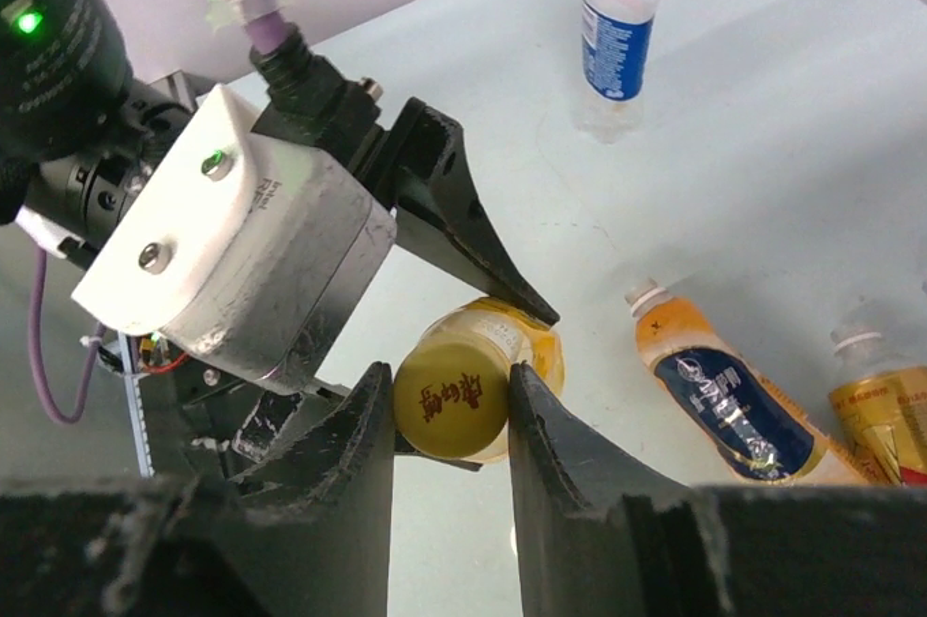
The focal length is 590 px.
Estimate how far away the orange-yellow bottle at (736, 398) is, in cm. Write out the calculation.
Actual size ≈ 5.2 cm
Opposite edges: (705, 431), (760, 375)
Apparent size = sqrt((760 - 705)^2 + (431 - 375)^2) = 78 px
Depth = focal length * actual size / apparent size = 590 * 5.2 / 78 = 39.3 cm
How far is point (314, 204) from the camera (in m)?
0.099
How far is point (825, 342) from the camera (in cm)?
44.7
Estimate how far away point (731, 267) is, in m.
0.483
